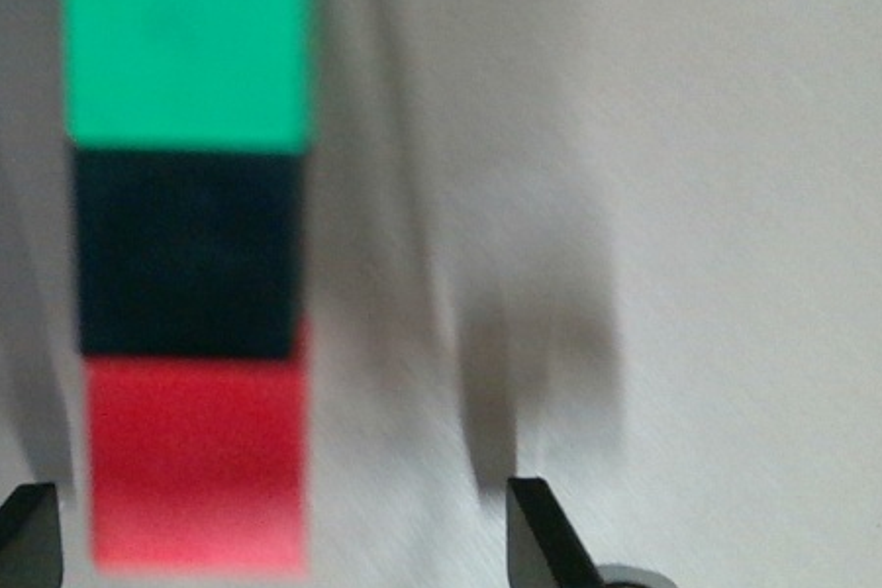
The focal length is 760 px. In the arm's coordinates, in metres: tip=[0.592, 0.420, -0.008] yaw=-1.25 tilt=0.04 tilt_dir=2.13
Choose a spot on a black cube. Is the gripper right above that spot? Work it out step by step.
Black cube: pixel (189, 251)
Spot straight below the gripper: (284, 492)
Error right in the picture ≈ -0.010 m
Error up in the picture ≈ 0.059 m
Picture right, in the arm's axes = (cos(yaw), sin(yaw)) = (cos(-1.25), sin(-1.25)) = (0.315, -0.949)
Picture up, in the arm's axes = (-sin(yaw), cos(yaw)) = (0.949, 0.315)
Move = error right · picture right + error up · picture up = -0.010 · (0.315, -0.949) + 0.059 · (0.949, 0.315) = (0.053, 0.028) m
Goal = tip + move = (0.592, 0.420) + (0.053, 0.028) = (0.645, 0.448) m
Distance to move = √(0.053² + 0.028²) = 0.060 m
Lined up (within 0.02 m)? 0.060 ≥ 0.02, so no
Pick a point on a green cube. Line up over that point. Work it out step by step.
Green cube: pixel (185, 24)
Spot straight below the gripper: (284, 492)
Error right in the picture ≈ -0.009 m
Error up in the picture ≈ 0.095 m
Picture right, in the arm's axes = (cos(yaw), sin(yaw)) = (cos(-1.25), sin(-1.25)) = (0.315, -0.949)
Picture up, in the arm's axes = (-sin(yaw), cos(yaw)) = (0.949, 0.315)
Move = error right · picture right + error up · picture up = -0.009 · (0.315, -0.949) + 0.095 · (0.949, 0.315) = (0.087, 0.038) m
Goal = tip + move = (0.592, 0.420) + (0.087, 0.038) = (0.679, 0.458) m
Distance to move = √(0.087² + 0.038²) = 0.095 m
Lined up to begin with (within 0.02 m)? 0.095 ≥ 0.02, so no
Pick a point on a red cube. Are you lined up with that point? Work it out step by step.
Red cube: pixel (196, 463)
Spot straight below the gripper: (284, 492)
Error right in the picture ≈ -0.010 m
Error up in the picture ≈ 0.023 m
Picture right, in the arm's axes = (cos(yaw), sin(yaw)) = (cos(-1.25), sin(-1.25)) = (0.315, -0.949)
Picture up, in the arm's axes = (-sin(yaw), cos(yaw)) = (0.949, 0.315)
Move = error right · picture right + error up · picture up = -0.010 · (0.315, -0.949) + 0.023 · (0.949, 0.315) = (0.019, 0.017) m
Goal = tip + move = (0.592, 0.420) + (0.019, 0.017) = (0.611, 0.437) m
Distance to move = √(0.019² + 0.017²) = 0.025 m
Lined up (within 0.02 m)? 0.025 ≥ 0.02, so no
